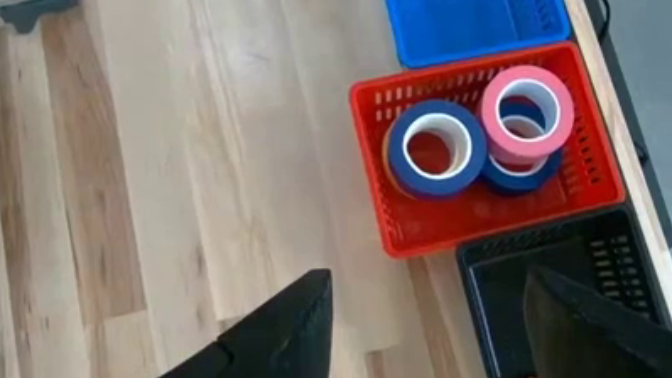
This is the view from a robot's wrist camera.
[request] How far is the dark blue tape roll at [436, 151] from the pink tape roll at [527, 112], in mm?
[reply] About 69 mm.
[request] dist the spot at pixel [135, 5] to the spot at pixel [517, 105], in mm?
[reply] Best guess: 295 mm.
[request] Estimate how far from the lens the dark blue tape roll at [436, 151] is. Use mm.
[reply] 388 mm or so.
[request] Would the spot at pixel [514, 161] be farther from the viewpoint than the spot at pixel [135, 5]?
[reply] no
[request] What's the depth to the pink tape roll at [527, 112], in mm?
[reply] 366 mm, roughly.
[request] Please verify whether the lens is less than 180 mm from the spot at pixel [583, 248].
[reply] no
